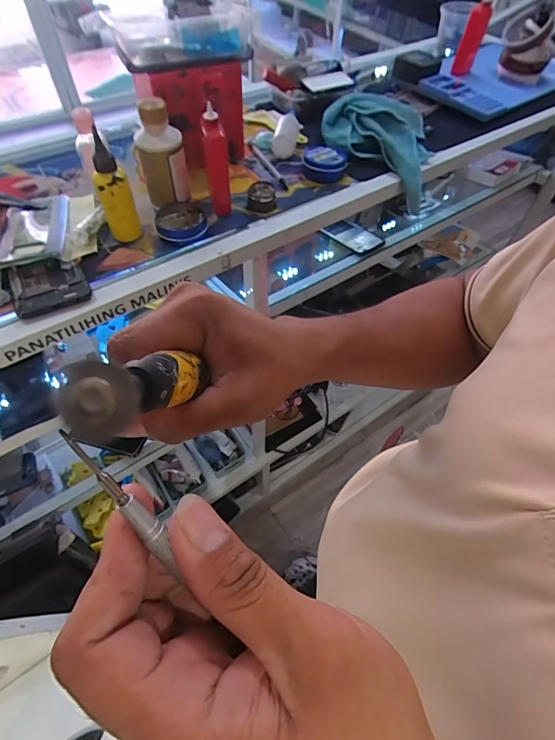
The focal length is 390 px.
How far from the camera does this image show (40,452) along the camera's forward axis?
1041mm

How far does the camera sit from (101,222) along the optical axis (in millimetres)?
462

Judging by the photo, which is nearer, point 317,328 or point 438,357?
point 317,328

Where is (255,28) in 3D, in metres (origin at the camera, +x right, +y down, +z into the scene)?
(-0.104, -1.593, 1.838)

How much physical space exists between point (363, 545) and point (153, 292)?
33.9 centimetres

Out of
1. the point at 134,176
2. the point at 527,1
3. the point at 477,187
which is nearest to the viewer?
the point at 134,176

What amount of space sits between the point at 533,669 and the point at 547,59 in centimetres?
105.0

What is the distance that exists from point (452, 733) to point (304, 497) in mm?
1236

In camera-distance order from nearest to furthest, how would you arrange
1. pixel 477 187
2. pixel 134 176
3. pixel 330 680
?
1. pixel 330 680
2. pixel 134 176
3. pixel 477 187

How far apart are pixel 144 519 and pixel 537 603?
0.155 m

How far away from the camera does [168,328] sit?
0.631 ft

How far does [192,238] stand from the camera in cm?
47.1

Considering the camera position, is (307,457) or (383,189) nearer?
(383,189)

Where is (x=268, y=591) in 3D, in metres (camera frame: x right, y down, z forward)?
(-0.003, 0.072, 0.127)

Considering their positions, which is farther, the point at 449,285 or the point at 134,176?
the point at 134,176

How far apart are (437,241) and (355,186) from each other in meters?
0.732

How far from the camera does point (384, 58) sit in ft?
2.688

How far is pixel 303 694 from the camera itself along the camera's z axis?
0.115m

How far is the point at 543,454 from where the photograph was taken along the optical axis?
169 mm

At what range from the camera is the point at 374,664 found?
125mm

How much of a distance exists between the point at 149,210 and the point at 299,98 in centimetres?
34.0

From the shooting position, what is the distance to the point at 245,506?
51.58 inches

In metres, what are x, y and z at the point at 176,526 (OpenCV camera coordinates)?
(-0.034, 0.052, 0.132)
